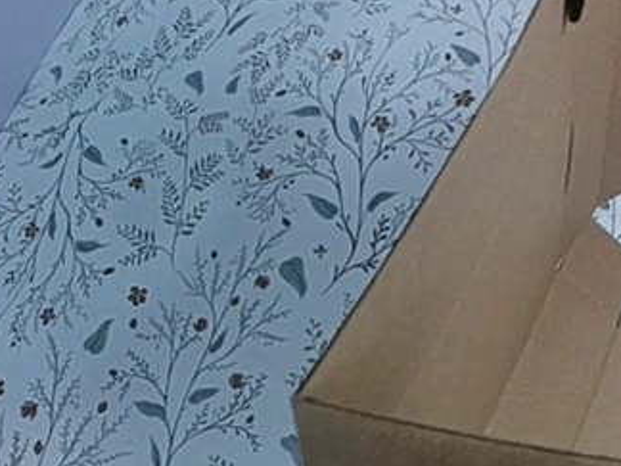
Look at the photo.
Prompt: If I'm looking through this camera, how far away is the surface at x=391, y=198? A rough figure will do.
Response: about 51 cm

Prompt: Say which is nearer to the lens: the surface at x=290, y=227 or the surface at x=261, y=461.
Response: the surface at x=261, y=461

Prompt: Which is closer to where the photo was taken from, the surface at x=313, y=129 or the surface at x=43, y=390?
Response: the surface at x=43, y=390

